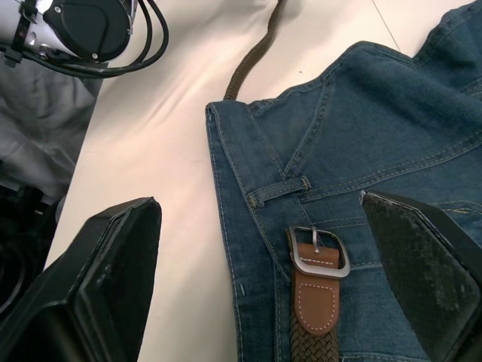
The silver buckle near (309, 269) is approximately 0.039 m in width.
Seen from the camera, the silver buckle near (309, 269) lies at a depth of 0.194 m.
